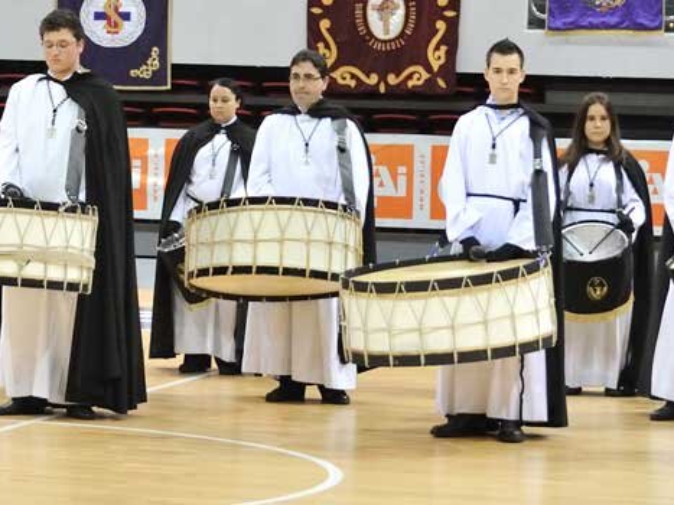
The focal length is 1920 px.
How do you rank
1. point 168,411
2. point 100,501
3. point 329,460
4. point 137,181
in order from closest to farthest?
point 100,501 → point 329,460 → point 168,411 → point 137,181

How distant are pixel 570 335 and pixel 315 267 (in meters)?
2.47

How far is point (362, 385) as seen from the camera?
10528 mm

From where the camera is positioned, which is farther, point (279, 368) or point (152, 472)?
point (279, 368)

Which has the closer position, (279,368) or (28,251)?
(28,251)

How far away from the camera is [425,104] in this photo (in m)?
19.9

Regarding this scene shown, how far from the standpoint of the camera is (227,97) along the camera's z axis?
10.9 metres

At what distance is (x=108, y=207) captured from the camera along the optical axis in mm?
8357

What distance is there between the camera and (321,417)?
8.90 meters

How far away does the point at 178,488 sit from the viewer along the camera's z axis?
257 inches

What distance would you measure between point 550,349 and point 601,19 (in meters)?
11.9

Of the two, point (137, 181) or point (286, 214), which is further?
point (137, 181)

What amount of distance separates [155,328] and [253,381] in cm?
70

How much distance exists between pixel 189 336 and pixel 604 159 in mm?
2593

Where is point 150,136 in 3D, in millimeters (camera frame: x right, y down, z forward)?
(-1831, -1142, 18828)

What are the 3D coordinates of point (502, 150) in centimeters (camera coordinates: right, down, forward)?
(70, -43, 809)

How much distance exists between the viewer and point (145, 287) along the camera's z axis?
53.7 feet

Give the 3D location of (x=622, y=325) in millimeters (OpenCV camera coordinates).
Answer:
(1551, 396, 10446)

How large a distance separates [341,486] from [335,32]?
13.6 metres

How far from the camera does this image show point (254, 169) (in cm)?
979

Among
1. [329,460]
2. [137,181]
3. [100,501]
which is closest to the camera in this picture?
[100,501]

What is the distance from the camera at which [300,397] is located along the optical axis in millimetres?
9678

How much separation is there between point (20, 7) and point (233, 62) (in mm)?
2413
